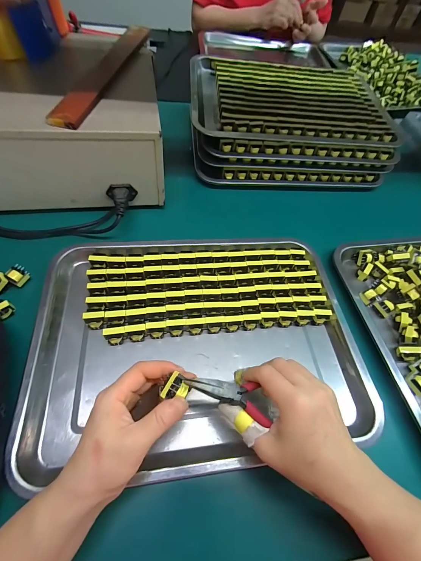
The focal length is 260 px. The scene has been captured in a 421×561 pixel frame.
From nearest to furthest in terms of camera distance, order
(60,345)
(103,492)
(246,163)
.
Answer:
1. (103,492)
2. (60,345)
3. (246,163)

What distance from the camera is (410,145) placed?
2.040 ft

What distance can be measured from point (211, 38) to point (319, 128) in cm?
60.9

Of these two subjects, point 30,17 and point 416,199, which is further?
point 416,199

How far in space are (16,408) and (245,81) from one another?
638mm

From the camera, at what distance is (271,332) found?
36.9 centimetres

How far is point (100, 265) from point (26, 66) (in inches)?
13.48

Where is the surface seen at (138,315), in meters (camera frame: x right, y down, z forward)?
(-0.091, 0.044, 0.332)

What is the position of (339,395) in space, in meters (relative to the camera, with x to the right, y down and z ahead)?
(0.157, 0.140, 0.321)

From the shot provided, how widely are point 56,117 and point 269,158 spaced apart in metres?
0.340

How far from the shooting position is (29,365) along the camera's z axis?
287 millimetres

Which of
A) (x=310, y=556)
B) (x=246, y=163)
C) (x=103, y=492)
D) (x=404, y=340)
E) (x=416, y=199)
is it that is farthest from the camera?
(x=416, y=199)

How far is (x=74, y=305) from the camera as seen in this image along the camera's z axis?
35.3cm

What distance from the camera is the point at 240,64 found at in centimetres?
55.6

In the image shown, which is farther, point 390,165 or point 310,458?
point 390,165

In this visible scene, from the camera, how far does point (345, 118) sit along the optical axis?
19.13 inches

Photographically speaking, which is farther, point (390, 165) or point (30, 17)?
point (390, 165)

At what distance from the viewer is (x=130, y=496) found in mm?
255

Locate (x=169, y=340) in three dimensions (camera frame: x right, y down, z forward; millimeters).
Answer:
(-54, 78, 342)

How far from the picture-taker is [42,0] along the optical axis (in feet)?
1.308

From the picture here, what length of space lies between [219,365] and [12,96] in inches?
17.66

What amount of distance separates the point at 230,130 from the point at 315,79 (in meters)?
0.274

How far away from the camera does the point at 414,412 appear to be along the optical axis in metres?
0.303
